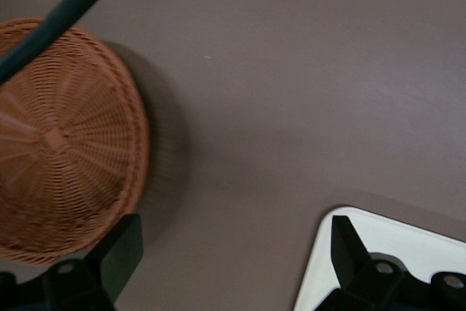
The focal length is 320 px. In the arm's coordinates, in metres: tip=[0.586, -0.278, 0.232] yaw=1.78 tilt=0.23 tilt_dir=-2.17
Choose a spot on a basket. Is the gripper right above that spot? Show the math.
Basket: at (61, 145)
Spot straight below the gripper: (281, 158)
Error right in the picture: about -0.281 m
Error up in the picture: about 0.017 m
Picture right, in the arm's axes = (cos(yaw), sin(yaw)) = (cos(1.78), sin(1.78)) = (-0.208, 0.978)
Picture up, in the arm's axes = (-sin(yaw), cos(yaw)) = (-0.978, -0.208)
Move = error right * picture right + error up * picture up = -0.281 * (-0.208, 0.978) + 0.017 * (-0.978, -0.208) = (0.042, -0.278) m
New position = tip + move = (0.586, -0.278) + (0.042, -0.278) = (0.628, -0.556) m
Distance to move = sqrt(0.042^2 + (-0.278)^2) = 0.281 m
Lined up (within 0.02 m)? 0.281 >= 0.02, so no
